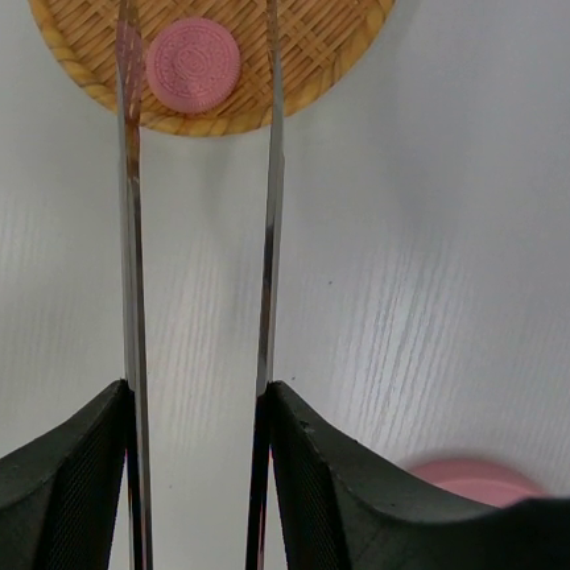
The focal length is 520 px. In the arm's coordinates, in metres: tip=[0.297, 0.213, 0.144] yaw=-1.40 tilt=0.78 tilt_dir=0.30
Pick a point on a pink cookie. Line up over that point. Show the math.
Pink cookie: at (193, 57)
Where the gripper would land: (229, 332)
Gap right in the image ≈ -0.017 m
Gap up in the image ≈ 0.131 m
Image right, in the arm's axes = (cos(yaw), sin(yaw)) = (cos(-1.40), sin(-1.40)) = (0.170, -0.985)
Image up, in the arm's axes = (-sin(yaw), cos(yaw)) = (0.985, 0.170)
Move = gap right · image right + gap up · image up = -0.017 · (0.170, -0.985) + 0.131 · (0.985, 0.170) = (0.126, 0.039) m
Target = tip + move = (0.297, 0.213) + (0.126, 0.039) = (0.423, 0.252) m
Distance to move = √(0.126² + 0.039²) = 0.132 m
Lined up before the move (within 0.02 m)? 0.132 ≥ 0.02, so no
